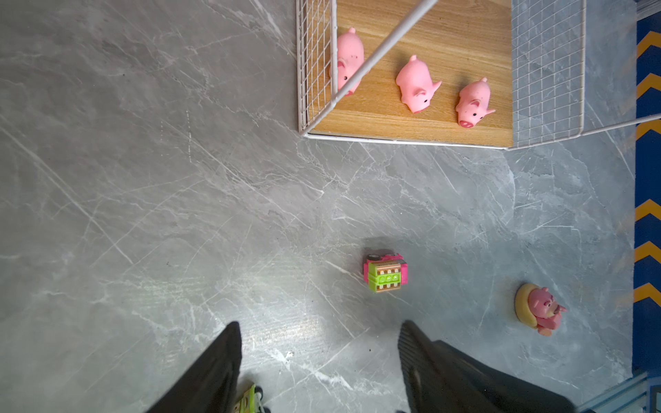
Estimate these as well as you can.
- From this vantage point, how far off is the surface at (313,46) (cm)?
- About 21.8 centimetres
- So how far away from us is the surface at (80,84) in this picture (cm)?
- About 17.2 centimetres
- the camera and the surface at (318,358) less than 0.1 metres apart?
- No
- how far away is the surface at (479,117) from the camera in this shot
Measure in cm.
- About 26.4 centimetres
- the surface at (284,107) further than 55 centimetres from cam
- No
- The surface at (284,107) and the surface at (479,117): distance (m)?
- About 0.220 metres
